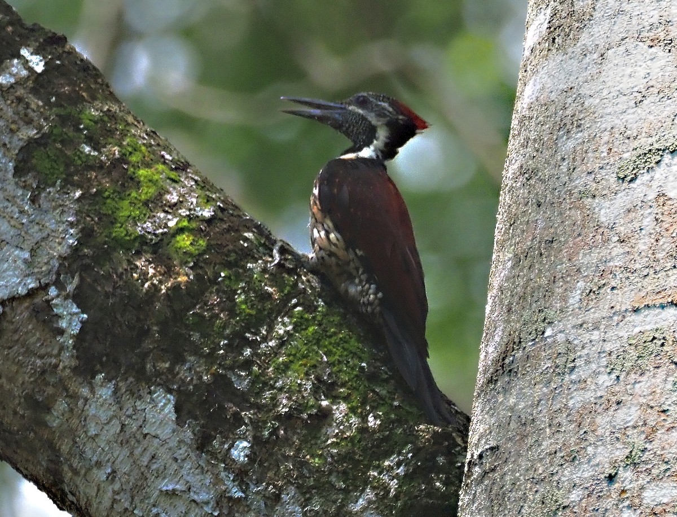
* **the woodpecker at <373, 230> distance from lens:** 0.755 meters
